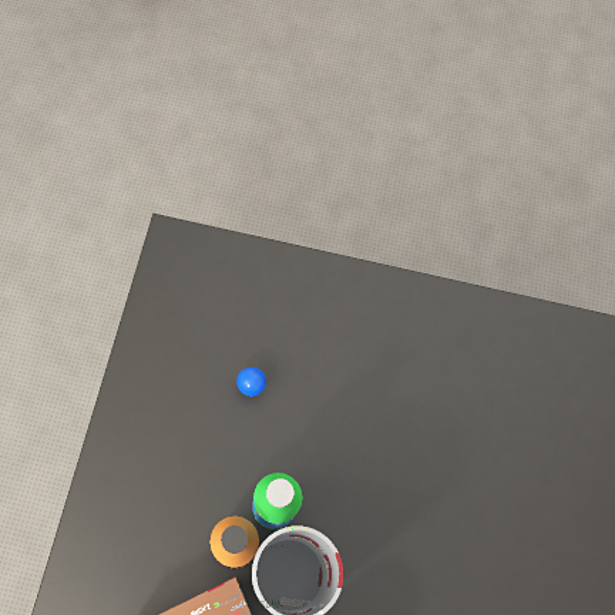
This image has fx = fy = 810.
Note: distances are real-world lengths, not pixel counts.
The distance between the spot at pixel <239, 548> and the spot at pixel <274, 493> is 2.9 inches.
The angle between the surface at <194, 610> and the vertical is 90°.
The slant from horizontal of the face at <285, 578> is 0°.
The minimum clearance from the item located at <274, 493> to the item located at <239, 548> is 0.5 inches.
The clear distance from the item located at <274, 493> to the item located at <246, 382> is 4.7 inches.
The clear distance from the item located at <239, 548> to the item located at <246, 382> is 6.5 inches.
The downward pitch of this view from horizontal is 71°.
